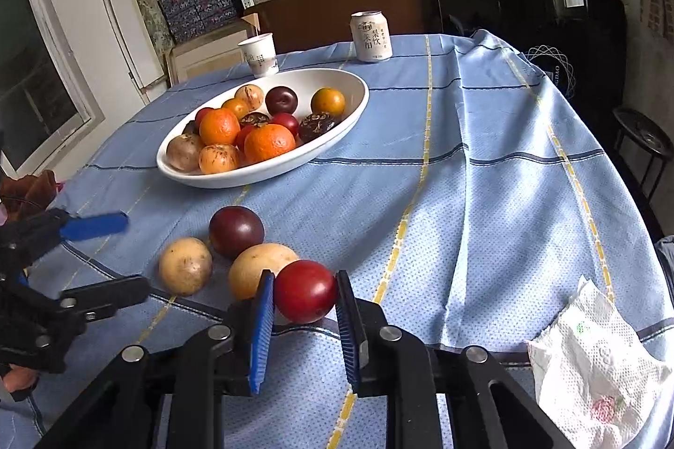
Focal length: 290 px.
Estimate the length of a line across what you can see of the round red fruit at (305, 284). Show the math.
Actual size ≈ 2.8 cm
Endpoints: (305, 259), (305, 324)
Size in pixels = 324 − 259 = 65 px
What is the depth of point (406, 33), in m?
1.04
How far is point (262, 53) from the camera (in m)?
0.51
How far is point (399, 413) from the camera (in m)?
0.05
